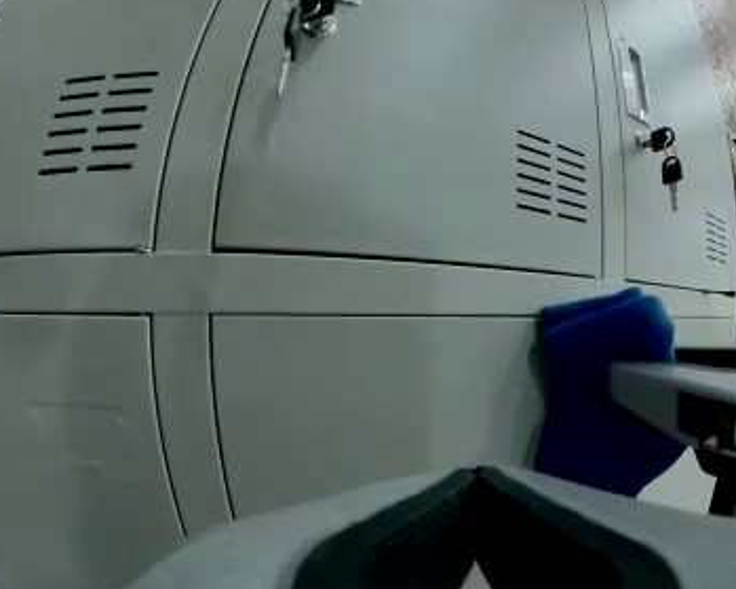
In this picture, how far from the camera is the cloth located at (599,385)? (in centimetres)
14.8 cm
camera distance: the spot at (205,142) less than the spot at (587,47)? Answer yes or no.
yes
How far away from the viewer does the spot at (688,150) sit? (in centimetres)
23.0 cm
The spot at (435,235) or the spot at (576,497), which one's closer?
the spot at (576,497)
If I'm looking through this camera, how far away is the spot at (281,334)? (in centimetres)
16.9 cm
